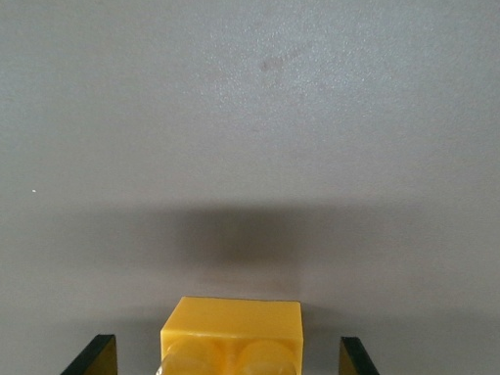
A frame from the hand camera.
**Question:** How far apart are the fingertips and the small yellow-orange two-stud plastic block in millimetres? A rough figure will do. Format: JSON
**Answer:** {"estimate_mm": 5}

